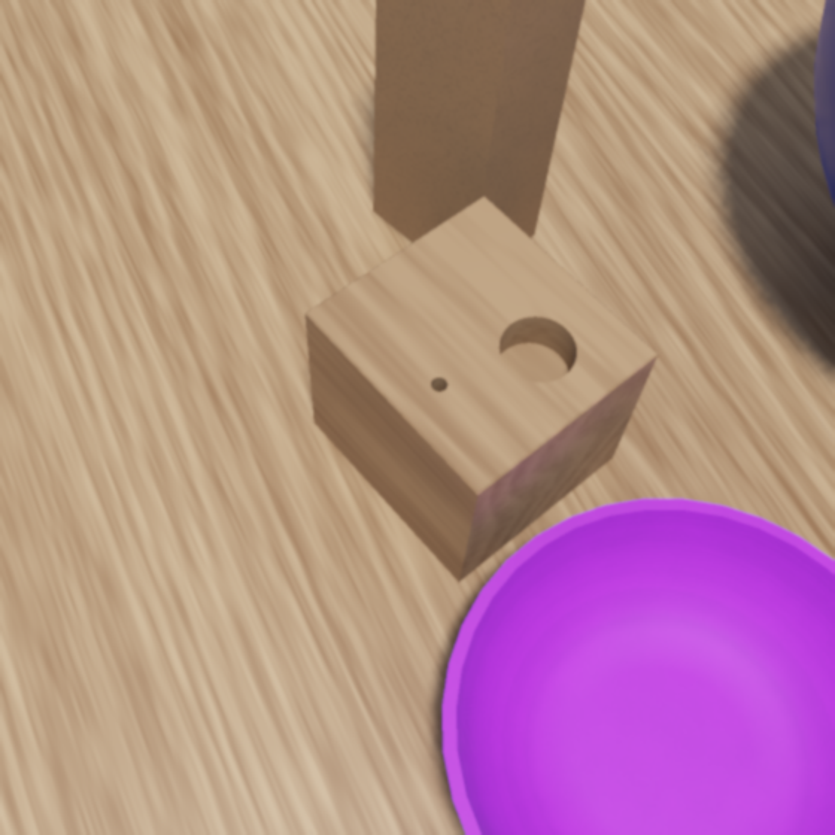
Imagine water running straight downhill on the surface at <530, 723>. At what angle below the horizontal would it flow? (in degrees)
28
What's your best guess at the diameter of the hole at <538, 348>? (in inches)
0.7
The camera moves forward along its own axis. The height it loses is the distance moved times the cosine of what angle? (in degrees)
29
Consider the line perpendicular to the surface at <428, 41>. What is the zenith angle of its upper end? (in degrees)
90
